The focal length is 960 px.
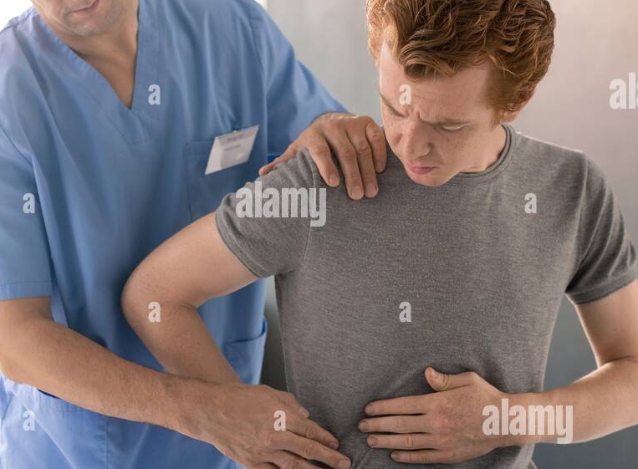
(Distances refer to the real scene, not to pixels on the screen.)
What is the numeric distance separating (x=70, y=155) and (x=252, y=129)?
0.92 feet

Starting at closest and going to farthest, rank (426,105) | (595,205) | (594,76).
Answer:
(426,105), (595,205), (594,76)

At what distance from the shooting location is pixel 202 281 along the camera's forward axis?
1205mm

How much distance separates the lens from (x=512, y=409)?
46.6 inches

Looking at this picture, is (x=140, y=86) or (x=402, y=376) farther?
(x=140, y=86)

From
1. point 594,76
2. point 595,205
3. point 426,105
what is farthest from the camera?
point 594,76

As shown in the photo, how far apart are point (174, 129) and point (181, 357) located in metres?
0.37

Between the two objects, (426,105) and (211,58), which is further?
(211,58)

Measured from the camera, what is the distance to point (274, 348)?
3.51 m

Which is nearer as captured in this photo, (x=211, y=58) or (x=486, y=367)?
(x=486, y=367)

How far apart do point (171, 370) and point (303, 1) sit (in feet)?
8.27

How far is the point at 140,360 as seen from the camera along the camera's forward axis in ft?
4.58

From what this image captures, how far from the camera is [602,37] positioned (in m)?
2.71

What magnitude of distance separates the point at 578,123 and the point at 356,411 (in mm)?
1801

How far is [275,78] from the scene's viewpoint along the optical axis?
5.04 feet

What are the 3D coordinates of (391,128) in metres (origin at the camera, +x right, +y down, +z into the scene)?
(0.09, -0.13, 1.14)

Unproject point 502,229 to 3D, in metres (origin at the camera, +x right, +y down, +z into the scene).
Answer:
(0.23, -0.01, 1.23)

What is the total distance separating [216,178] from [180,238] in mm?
228

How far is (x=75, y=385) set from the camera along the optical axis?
4.03 feet

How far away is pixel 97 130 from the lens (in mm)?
1370

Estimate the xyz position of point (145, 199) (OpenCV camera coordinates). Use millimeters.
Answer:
(-253, -51, 1391)

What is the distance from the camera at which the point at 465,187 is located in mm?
1217

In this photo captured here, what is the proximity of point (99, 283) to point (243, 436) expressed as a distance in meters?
0.34
